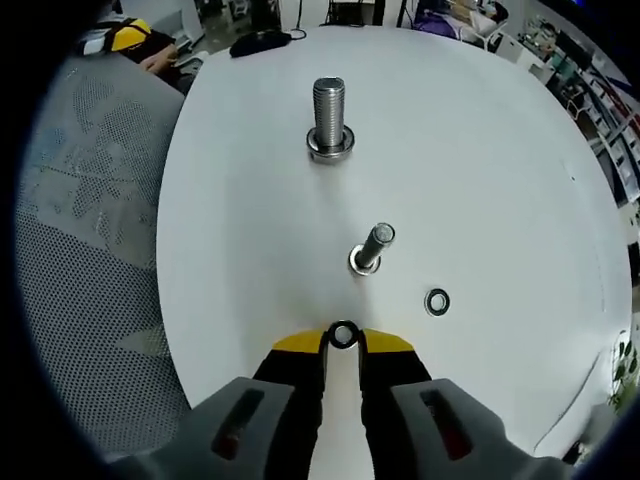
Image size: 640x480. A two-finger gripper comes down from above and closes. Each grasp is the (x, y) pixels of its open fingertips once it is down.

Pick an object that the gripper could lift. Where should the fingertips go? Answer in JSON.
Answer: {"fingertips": [[306, 124], [353, 117]]}

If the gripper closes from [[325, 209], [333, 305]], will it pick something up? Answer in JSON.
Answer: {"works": false, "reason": "slips"}

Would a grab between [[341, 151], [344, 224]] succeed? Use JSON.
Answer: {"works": false, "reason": "misses"}

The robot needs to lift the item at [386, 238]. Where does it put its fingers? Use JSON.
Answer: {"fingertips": [[365, 208], [375, 302]]}

